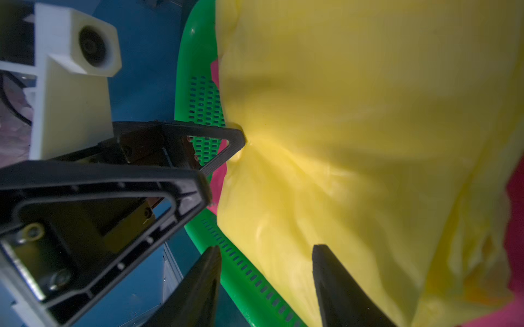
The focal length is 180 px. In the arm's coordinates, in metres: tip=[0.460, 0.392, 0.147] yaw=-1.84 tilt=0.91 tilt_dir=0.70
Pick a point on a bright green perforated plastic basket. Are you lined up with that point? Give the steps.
Bright green perforated plastic basket: at (264, 309)
Going straight down, the gripper lands at: (309, 238)
Offset right in the picture: about -0.037 m
Offset up in the picture: about -0.064 m
Picture right, in the arm's axes = (cos(yaw), sin(yaw)) = (cos(-1.84), sin(-1.84)) = (-0.266, -0.964)
Picture up, in the arm's axes = (-sin(yaw), cos(yaw)) = (0.964, -0.266)
Move = offset right * picture right + offset up * picture up = -0.037 * (-0.266, -0.964) + (-0.064) * (0.964, -0.266) = (-0.052, 0.053) m
New position = tip + move = (0.460, 0.392) + (-0.052, 0.053) = (0.408, 0.445) m
Distance to move = sqrt((-0.052)^2 + 0.053^2) = 0.074 m
Lined up (within 0.02 m)? 0.074 >= 0.02, so no
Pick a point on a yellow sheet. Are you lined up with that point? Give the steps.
Yellow sheet: at (372, 94)
Going straight down, the gripper lands at: (309, 238)
Offset right in the picture: about 0.041 m
Offset up in the picture: about 0.080 m
Picture right, in the arm's axes = (cos(yaw), sin(yaw)) = (cos(-1.84), sin(-1.84)) = (-0.266, -0.964)
Picture up, in the arm's axes = (-sin(yaw), cos(yaw)) = (0.964, -0.266)
Move = offset right * picture right + offset up * picture up = 0.041 * (-0.266, -0.964) + 0.080 * (0.964, -0.266) = (0.066, -0.061) m
New position = tip + move = (0.460, 0.392) + (0.066, -0.061) = (0.526, 0.331) m
Distance to move = sqrt(0.066^2 + (-0.061)^2) = 0.090 m
Lined up (within 0.02 m)? 0.090 >= 0.02, so no
